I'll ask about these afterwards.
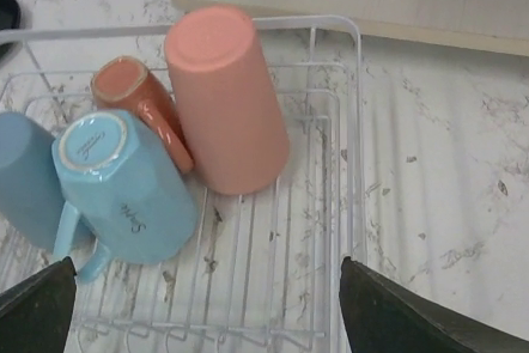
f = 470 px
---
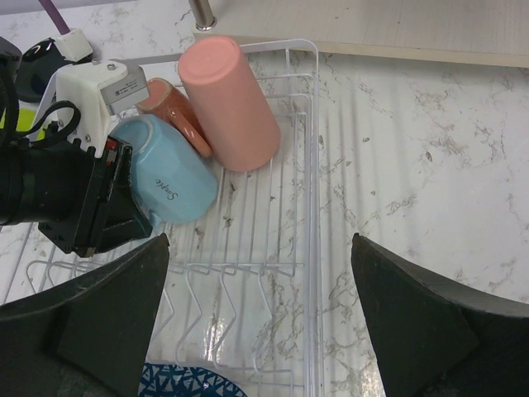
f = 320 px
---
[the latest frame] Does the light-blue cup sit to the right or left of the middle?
left
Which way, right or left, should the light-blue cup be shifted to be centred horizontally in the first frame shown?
right
